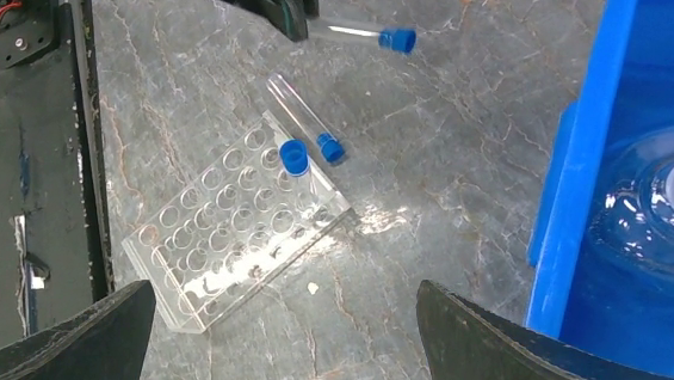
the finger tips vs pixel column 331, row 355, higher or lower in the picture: Higher.
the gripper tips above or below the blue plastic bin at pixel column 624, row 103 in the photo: Below.
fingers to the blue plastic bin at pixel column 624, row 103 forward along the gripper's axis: 5.4 in.
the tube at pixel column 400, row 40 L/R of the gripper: Right.
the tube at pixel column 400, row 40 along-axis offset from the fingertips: 6.5 in.
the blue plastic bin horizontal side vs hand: Right.
